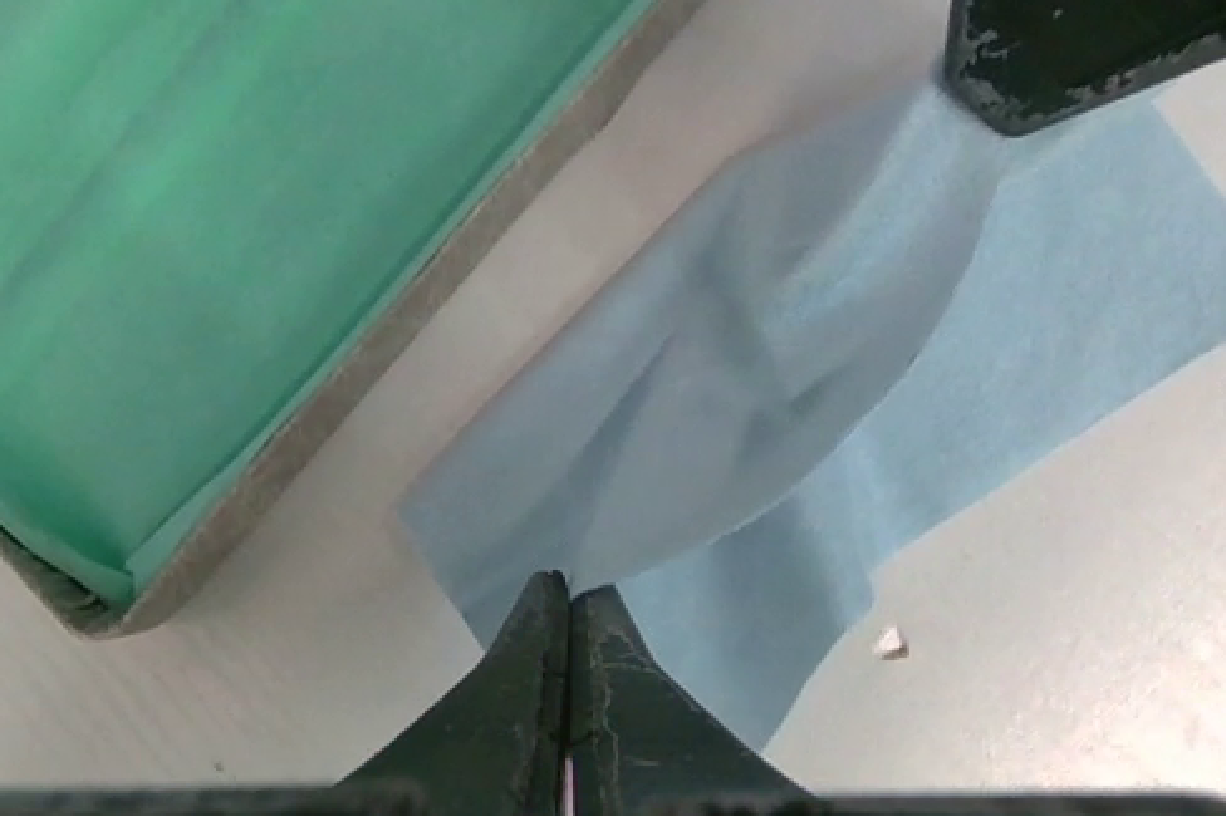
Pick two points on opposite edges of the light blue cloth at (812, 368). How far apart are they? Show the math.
Physical span ≈ 6.5 cm
Endpoints: (678, 215), (943, 518)
Apparent span = √((943 − 678)² + (518 − 215)²) = 403 px
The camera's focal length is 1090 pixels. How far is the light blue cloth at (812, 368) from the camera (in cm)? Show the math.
Depth = focal length × physical span ÷ apparent span = 1090 × 6.5 ÷ 403 = 17.6 cm
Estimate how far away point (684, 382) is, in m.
0.18
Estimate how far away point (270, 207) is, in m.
0.19
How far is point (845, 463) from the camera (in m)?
0.17
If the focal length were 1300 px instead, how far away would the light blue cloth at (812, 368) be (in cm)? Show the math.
Depth = focal length × physical span ÷ apparent span = 1300 × 6.5 ÷ 403 = 21.0 cm
